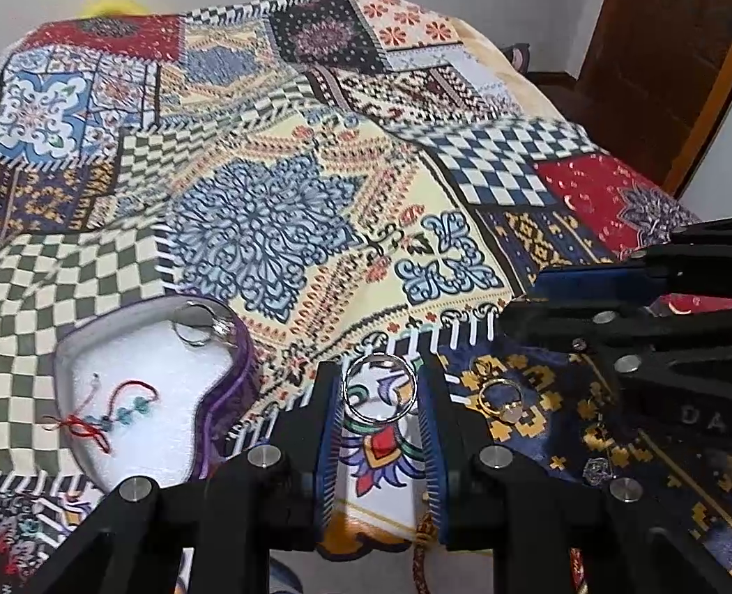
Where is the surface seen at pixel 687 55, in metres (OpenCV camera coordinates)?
(1.307, -0.964, 1.166)

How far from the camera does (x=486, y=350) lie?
7.06 inches

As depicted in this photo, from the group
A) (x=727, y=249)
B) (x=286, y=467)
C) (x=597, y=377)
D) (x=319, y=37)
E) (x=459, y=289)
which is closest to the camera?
(x=286, y=467)

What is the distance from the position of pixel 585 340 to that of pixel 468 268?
3.49 inches

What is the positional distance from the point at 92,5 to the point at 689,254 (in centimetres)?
141.7

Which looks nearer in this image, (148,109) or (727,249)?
(727,249)

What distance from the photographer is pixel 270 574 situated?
12.2 cm

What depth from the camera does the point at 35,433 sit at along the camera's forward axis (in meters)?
0.163

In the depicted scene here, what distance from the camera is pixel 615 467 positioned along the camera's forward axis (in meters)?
0.136

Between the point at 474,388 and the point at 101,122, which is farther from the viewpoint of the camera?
the point at 101,122

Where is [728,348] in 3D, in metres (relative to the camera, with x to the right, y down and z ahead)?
(0.096, 0.016, 0.084)

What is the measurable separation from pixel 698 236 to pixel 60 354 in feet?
0.973

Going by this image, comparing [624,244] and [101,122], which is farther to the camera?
[101,122]

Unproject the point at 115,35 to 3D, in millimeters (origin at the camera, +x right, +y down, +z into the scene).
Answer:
(-370, -369, 455)

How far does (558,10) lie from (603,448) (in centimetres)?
210.3

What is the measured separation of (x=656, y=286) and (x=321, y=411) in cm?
14.8

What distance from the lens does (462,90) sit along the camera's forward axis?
0.497 metres

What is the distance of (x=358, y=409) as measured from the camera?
0.514 ft

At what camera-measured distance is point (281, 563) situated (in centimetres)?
12.4

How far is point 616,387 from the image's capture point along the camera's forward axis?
0.100 m

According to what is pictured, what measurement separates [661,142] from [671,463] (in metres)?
1.906

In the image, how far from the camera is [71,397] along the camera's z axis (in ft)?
0.527

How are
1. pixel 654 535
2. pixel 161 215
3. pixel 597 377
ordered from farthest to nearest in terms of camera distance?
pixel 161 215
pixel 597 377
pixel 654 535
